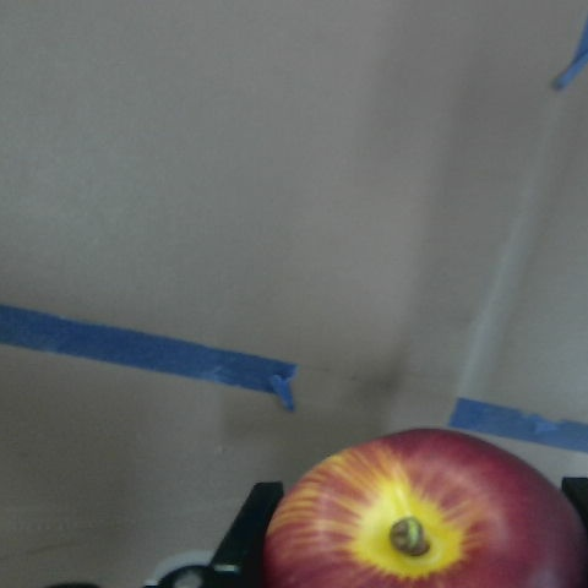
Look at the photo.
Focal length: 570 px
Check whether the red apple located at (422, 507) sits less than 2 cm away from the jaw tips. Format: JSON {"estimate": false}
